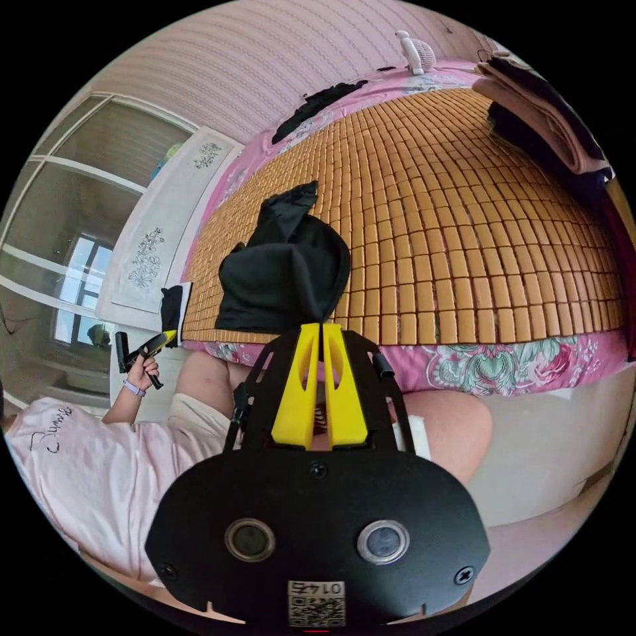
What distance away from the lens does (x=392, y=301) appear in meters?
0.25

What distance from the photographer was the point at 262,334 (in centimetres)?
40.9

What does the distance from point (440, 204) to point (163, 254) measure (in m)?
1.52

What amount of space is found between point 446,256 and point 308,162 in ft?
1.86

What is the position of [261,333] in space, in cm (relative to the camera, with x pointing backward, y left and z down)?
(-40.8, 12.4, 1.9)

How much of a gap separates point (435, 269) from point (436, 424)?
198mm

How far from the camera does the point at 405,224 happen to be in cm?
25.7

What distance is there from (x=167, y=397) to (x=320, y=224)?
162.1cm

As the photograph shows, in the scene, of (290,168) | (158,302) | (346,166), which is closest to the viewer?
(346,166)

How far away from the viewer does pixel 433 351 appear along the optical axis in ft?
0.70

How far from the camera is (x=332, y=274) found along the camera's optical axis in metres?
0.31

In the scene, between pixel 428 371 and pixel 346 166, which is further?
pixel 346 166

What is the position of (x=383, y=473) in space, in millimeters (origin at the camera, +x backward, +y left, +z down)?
(-42, -19, 43)

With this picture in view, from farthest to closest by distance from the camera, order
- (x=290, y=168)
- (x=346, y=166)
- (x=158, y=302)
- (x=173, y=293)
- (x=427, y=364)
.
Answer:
1. (x=158, y=302)
2. (x=173, y=293)
3. (x=290, y=168)
4. (x=346, y=166)
5. (x=427, y=364)

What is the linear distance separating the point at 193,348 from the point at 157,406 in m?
0.92

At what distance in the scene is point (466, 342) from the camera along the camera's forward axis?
186 mm

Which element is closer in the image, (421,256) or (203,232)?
(421,256)

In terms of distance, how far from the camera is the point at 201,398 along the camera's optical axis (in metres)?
0.46

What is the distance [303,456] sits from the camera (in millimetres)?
48

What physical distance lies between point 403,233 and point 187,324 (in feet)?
3.16

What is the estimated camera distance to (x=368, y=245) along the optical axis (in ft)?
0.97

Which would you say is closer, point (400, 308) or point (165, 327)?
point (400, 308)

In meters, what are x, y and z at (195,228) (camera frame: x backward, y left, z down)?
(-1.154, 0.936, -0.746)
